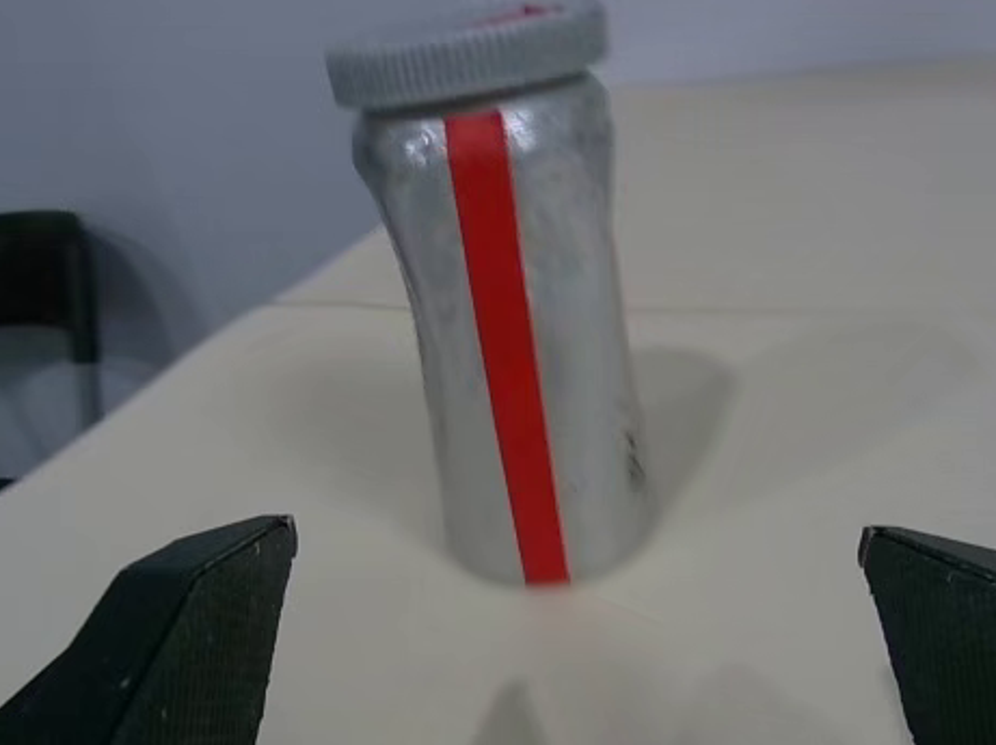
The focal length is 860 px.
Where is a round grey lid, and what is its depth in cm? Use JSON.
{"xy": [521, 44], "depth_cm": 15.4}
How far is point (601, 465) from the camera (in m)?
0.21
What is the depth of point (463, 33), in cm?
15.2
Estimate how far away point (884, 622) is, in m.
0.10
